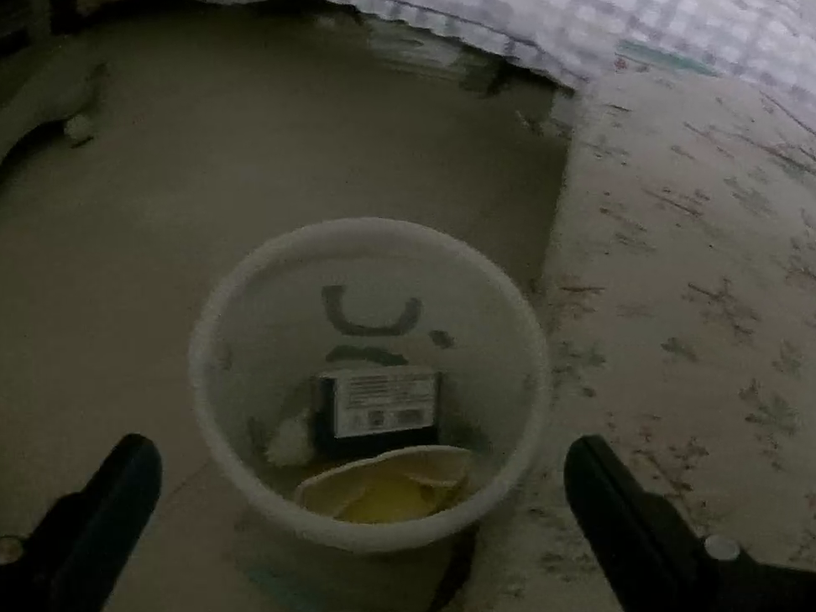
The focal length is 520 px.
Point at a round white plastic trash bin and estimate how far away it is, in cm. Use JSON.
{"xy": [337, 294], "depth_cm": 34.9}
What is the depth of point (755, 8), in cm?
37.4
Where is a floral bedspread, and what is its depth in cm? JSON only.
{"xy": [706, 343], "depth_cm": 24.4}
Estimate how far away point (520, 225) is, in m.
0.74
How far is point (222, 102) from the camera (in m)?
0.91
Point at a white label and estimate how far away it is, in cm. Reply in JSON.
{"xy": [374, 400], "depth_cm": 33.5}
